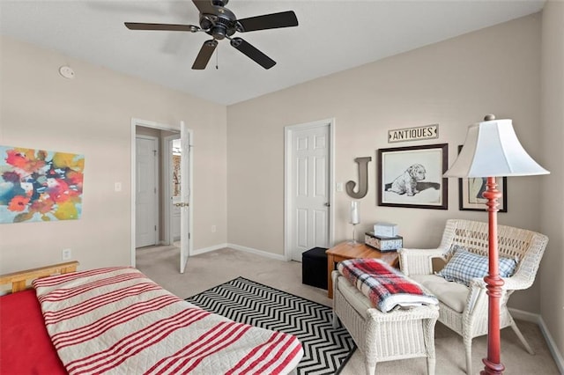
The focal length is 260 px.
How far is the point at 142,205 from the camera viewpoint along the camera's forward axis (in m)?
5.04

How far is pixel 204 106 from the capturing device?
4.52 meters

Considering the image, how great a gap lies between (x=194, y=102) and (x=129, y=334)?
3.98 meters

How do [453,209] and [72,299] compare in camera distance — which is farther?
[453,209]

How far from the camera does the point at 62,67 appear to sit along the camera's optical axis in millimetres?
2963

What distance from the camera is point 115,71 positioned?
11.2ft

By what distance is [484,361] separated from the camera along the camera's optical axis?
3.99 ft

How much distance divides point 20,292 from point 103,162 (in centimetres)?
221

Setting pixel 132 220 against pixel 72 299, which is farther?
pixel 132 220

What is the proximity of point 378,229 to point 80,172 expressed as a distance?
3.55m

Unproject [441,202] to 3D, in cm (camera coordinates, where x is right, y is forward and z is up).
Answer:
(167, 269, -16)

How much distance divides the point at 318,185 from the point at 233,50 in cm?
204

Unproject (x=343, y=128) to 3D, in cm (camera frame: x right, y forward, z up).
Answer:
(81, 341, 78)

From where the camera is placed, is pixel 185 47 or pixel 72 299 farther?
pixel 185 47

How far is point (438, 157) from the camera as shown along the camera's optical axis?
2705mm

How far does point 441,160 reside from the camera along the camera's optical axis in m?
2.69

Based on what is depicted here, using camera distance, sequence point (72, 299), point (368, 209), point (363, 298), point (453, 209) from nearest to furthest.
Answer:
1. point (72, 299)
2. point (363, 298)
3. point (453, 209)
4. point (368, 209)

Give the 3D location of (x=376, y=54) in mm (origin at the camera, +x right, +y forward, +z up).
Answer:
(1093, 2969, 1540)

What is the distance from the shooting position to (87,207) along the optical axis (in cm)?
317

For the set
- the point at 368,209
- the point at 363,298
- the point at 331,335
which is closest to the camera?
the point at 363,298

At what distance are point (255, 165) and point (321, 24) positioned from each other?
97.7 inches

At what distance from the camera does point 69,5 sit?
2.16m

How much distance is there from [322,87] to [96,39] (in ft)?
8.71
